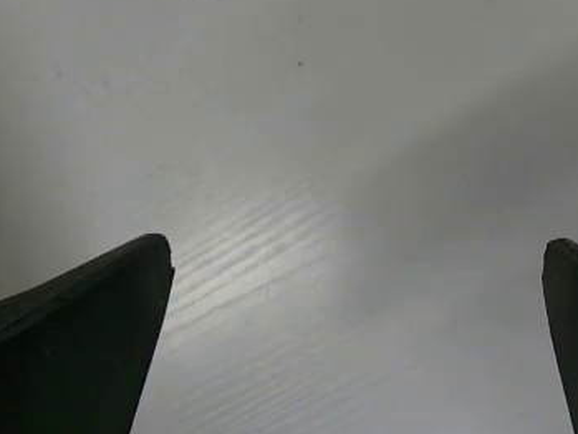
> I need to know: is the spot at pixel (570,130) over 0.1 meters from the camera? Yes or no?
Yes
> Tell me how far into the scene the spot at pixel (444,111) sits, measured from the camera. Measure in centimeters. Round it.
27 centimeters from the camera.
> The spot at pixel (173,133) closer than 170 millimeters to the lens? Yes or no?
No
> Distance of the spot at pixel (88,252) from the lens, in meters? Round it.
Estimated at 0.31 meters.
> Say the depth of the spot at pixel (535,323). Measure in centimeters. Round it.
Roughly 27 centimeters.
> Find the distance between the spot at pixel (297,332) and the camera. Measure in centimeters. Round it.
I'd say 29 centimeters.
